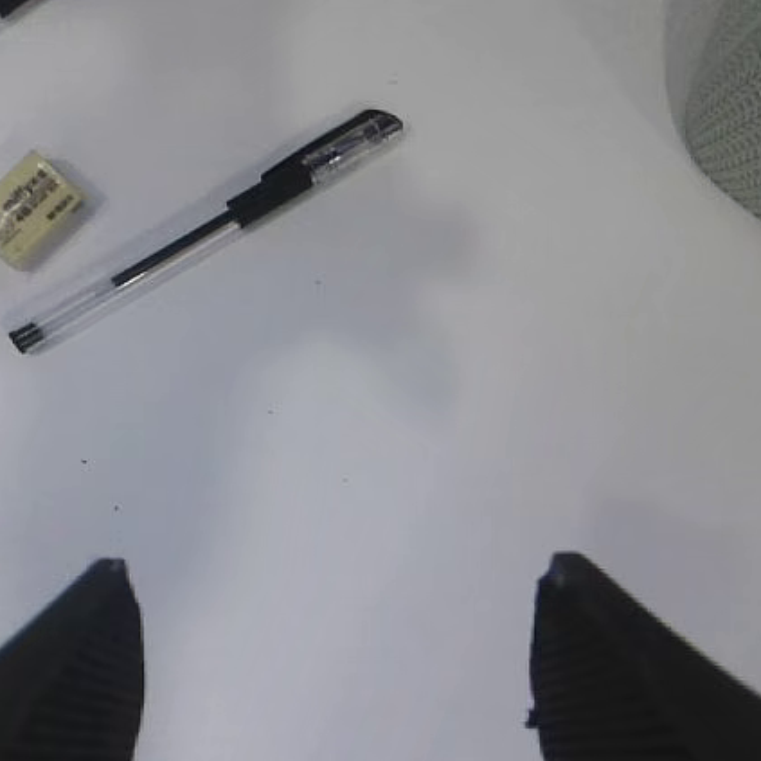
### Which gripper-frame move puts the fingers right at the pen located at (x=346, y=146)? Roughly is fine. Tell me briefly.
1 centimetre to the right, 3 centimetres up and 22 centimetres forward in the gripper frame.

